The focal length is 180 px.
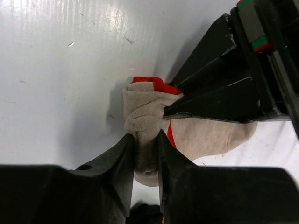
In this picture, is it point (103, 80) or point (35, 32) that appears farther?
point (103, 80)

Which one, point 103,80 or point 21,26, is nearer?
point 21,26

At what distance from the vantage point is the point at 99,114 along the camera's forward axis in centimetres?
14.4

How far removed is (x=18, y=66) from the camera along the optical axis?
11.4cm

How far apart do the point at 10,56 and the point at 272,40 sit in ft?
0.473

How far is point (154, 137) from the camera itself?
129 millimetres

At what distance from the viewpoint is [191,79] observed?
12.8 cm

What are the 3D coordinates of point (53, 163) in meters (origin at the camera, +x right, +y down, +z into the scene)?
(-0.078, 0.041, 0.142)

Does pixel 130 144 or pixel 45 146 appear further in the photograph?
pixel 45 146

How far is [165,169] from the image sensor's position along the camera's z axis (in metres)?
0.075

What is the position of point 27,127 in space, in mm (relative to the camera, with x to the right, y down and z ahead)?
(-88, 12, 127)

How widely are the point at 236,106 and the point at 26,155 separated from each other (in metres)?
0.145

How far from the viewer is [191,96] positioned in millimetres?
121

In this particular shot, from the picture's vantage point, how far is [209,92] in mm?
108

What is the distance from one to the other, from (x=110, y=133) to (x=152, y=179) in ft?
0.164

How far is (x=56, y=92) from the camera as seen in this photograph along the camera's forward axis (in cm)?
12.7

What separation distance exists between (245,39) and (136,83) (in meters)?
0.073
